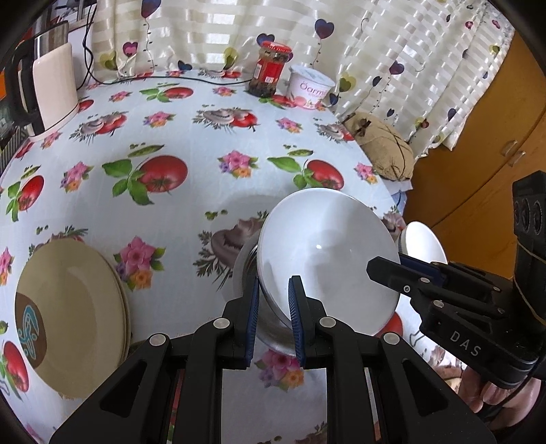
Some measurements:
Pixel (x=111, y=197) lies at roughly 19.7 cm from the camera.
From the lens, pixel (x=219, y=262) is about 20.5 cm away.
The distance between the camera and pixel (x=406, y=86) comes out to 55.2 cm.
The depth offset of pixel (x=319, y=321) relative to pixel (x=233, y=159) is -20.5 cm.
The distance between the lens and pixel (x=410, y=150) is 63.3 cm.
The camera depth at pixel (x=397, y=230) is 31.4 cm.
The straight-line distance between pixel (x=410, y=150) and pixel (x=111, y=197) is 88.6 cm.
